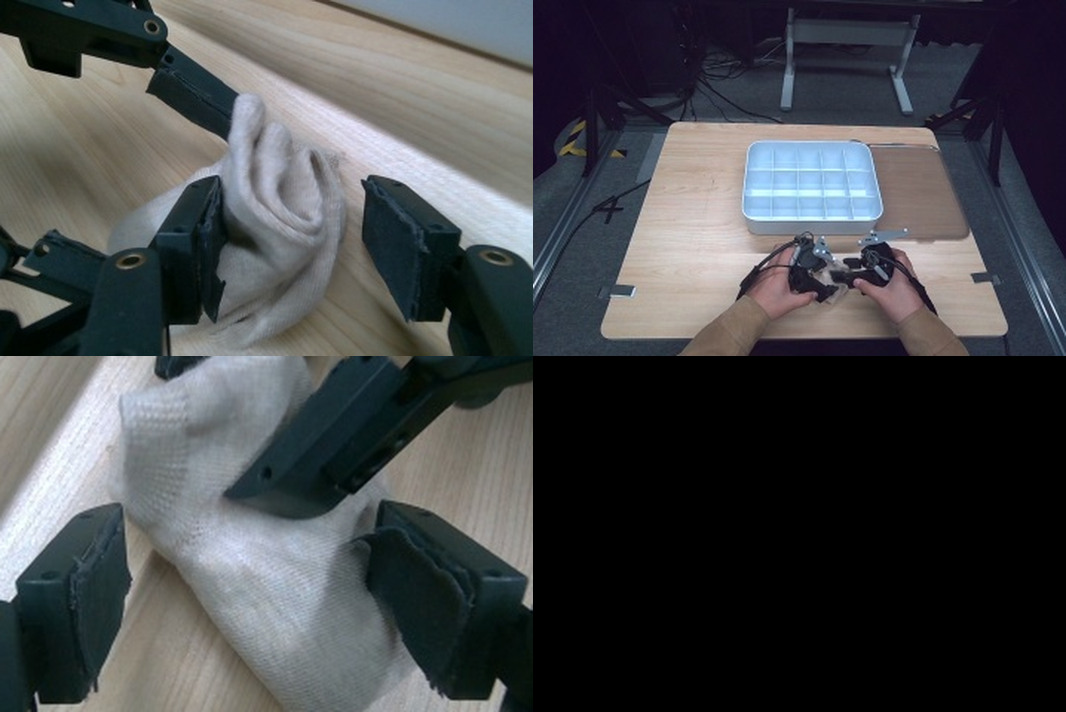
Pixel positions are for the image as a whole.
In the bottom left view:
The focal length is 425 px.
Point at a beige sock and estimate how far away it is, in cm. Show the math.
Pixel: (266, 570)
Endpoints: (181, 373), (374, 700)
Span in pixels = sqrt((374 - 181)**2 + (700 - 373)**2) = 380 px
Physical span ~ 8.1 cm
Depth = focal length * physical span / span in pixels = 425 * 8.1 / 380 = 9.1 cm
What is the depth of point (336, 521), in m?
0.099
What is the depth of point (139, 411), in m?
0.077
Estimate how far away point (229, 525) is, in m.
0.093
